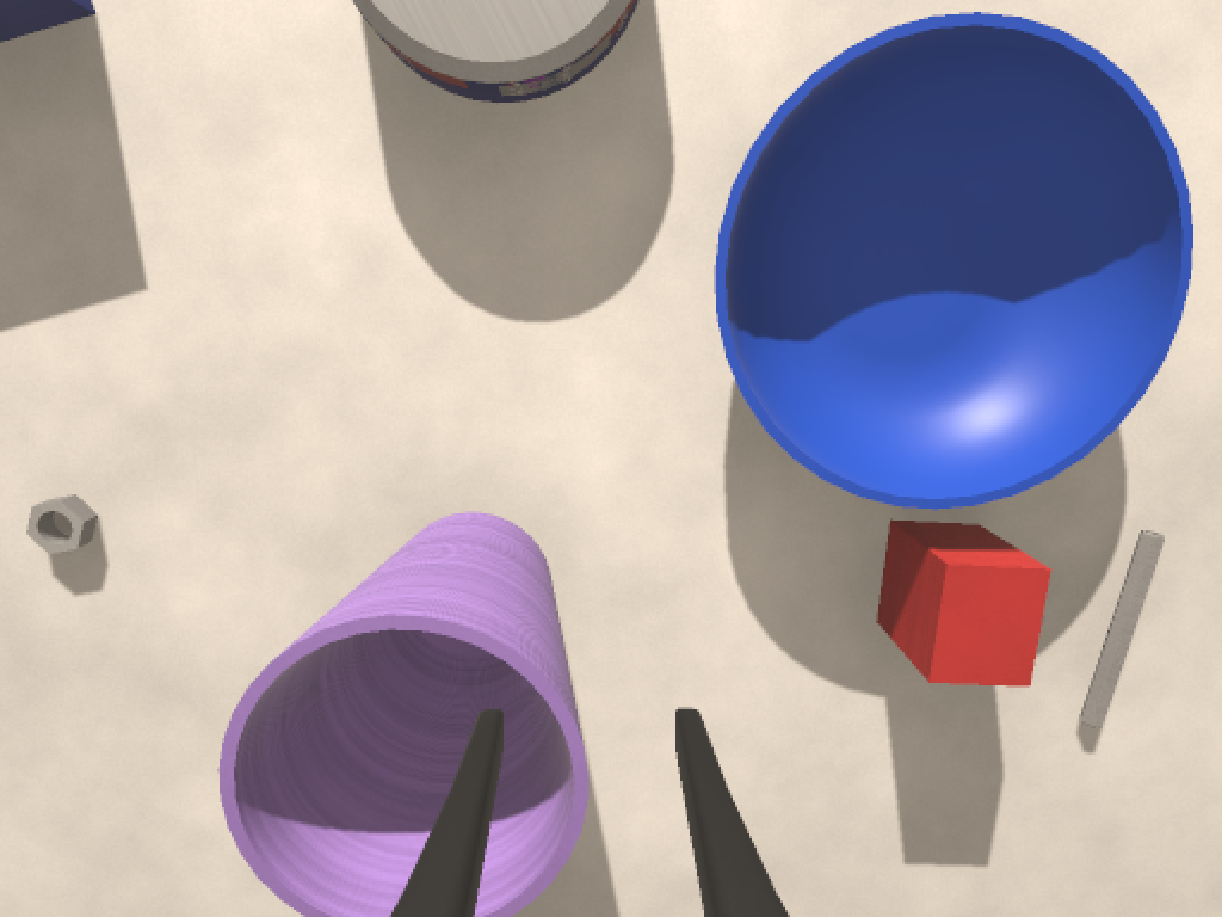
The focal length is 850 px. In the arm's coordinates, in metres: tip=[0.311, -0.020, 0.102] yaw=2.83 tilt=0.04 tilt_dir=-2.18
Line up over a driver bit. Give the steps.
Driver bit: pixel (1122, 626)
Where the gripper would land: (584, 478)
Gap right in the image ≈ 0.183 m
Gap up in the image ≈ -0.050 m
Image right, in the arm's axes = (cos(yaw), sin(yaw)) = (cos(2.83), sin(2.83)) = (-0.952, 0.307)
Image up, in the arm's axes = (-sin(yaw), cos(yaw)) = (-0.307, -0.952)
Move = gap right × image right + gap up × image up = 0.183 × (-0.952, 0.307) + (-0.050) × (-0.307, -0.952) = (-0.159, 0.104) m
New position = tip + move = (0.311, -0.020) + (-0.159, 0.104) = (0.152, 0.084) m
Distance to move = √((-0.159)² + 0.104²) = 0.190 m
Lined up already (within 0.02 m)? 0.190 ≥ 0.02, so no
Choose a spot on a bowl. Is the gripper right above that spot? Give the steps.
Bowl: pixel (953, 261)
Where the gripper would land: (584, 478)
Gap right in the image ≈ 0.115 m
Gap up in the image ≈ 0.071 m
Image right, in the arm's axes = (cos(yaw), sin(yaw)) = (cos(2.83), sin(2.83)) = (-0.952, 0.307)
Image up, in the arm's axes = (-sin(yaw), cos(yaw)) = (-0.307, -0.952)
Move = gap right × image right + gap up × image up = 0.115 × (-0.952, 0.307) + 0.071 × (-0.307, -0.952) = (-0.131, -0.032) m
New position = tip + move = (0.311, -0.020) + (-0.131, -0.032) = (0.180, -0.052) m
Distance to move = √((-0.131)² + (-0.032)²) = 0.135 m
Lined up (within 0.02 m)? 0.135 ≥ 0.02, so no
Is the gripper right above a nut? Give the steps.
Nut: pixel (51, 533)
Where the gripper would land: (584, 478)
Gap right in the image ≈ -0.170 m
Gap up in the image ≈ -0.016 m
Image right, in the arm's axes = (cos(yaw), sin(yaw)) = (cos(2.83), sin(2.83)) = (-0.952, 0.307)
Image up, in the arm's axes = (-sin(yaw), cos(yaw)) = (-0.307, -0.952)
Move = gap right × image right + gap up × image up = -0.170 × (-0.952, 0.307) + (-0.016) × (-0.307, -0.952) = (0.167, -0.037) m
New position = tip + move = (0.311, -0.020) + (0.167, -0.037) = (0.478, -0.057) m
Distance to move = √(0.167² + (-0.037)²) = 0.171 m
Lined up (within 0.02 m)? 0.171 ≥ 0.02, so no
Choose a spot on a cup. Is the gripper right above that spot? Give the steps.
Cup: pixel (402, 727)
Where the gripper would land: (584, 478)
Gap right in the image ≈ -0.052 m
Gap up in the image ≈ -0.060 m
Image right, in the arm's axes = (cos(yaw), sin(yaw)) = (cos(2.83), sin(2.83)) = (-0.952, 0.307)
Image up, in the arm's axes = (-sin(yaw), cos(yaw)) = (-0.307, -0.952)
Move = gap right × image right + gap up × image up = -0.052 × (-0.952, 0.307) + (-0.060) × (-0.307, -0.952) = (0.068, 0.041) m
New position = tip + move = (0.311, -0.020) + (0.068, 0.041) = (0.379, 0.021) m
Distance to move = √(0.068² + 0.041²) = 0.079 m
Lined up (within 0.02 m)? 0.079 ≥ 0.02, so no
